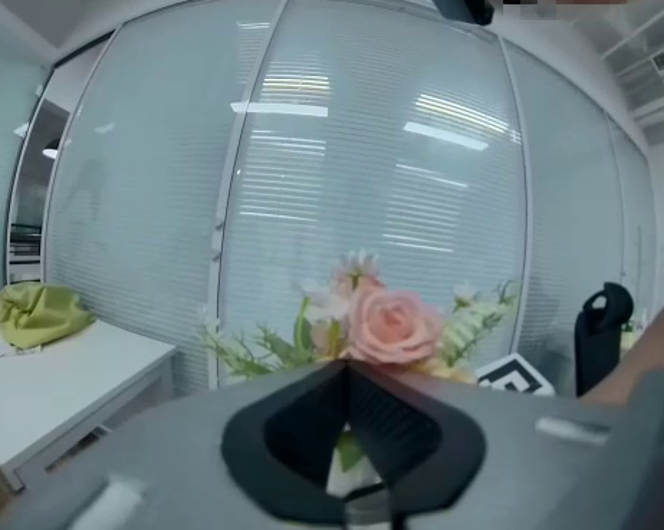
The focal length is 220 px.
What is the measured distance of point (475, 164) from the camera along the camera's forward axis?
677mm

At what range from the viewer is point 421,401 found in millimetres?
65

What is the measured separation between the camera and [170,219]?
628mm

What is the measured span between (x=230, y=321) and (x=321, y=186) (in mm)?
534

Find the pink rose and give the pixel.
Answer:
(393,319)

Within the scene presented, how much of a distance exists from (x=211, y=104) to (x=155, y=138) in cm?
25.3

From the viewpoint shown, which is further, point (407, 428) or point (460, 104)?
point (460, 104)

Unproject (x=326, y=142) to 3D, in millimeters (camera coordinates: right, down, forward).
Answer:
(-17, -406, 654)

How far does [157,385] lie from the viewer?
0.550 metres

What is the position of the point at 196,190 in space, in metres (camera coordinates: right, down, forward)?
(-0.454, -0.246, 0.629)

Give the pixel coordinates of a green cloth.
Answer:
(40, 313)

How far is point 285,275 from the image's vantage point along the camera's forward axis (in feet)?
2.215

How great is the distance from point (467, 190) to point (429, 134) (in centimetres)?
24.9

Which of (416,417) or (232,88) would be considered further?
(232,88)

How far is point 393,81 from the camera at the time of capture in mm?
646

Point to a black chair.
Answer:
(605, 319)

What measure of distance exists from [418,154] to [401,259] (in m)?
0.375

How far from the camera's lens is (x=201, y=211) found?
634mm

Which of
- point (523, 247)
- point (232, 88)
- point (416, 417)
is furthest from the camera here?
point (523, 247)

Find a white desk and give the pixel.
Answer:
(56, 378)

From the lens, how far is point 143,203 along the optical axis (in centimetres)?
61.7
